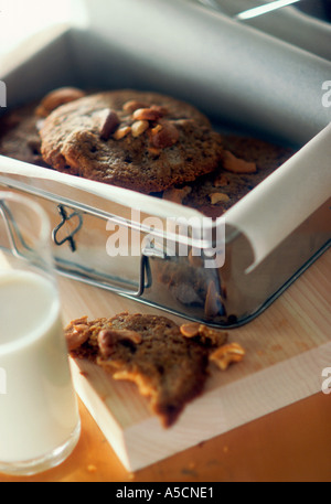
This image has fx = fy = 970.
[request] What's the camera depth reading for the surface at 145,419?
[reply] 51.1 cm
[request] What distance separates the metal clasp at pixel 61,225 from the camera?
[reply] 57.3 cm
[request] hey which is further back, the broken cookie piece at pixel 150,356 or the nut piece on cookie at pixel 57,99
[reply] the nut piece on cookie
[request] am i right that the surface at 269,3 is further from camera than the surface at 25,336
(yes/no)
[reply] yes
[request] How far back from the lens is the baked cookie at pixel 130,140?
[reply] 58.4 cm
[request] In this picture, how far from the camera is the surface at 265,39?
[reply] 63.4 cm
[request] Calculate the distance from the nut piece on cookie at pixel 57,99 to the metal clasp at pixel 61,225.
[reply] 13.0 cm
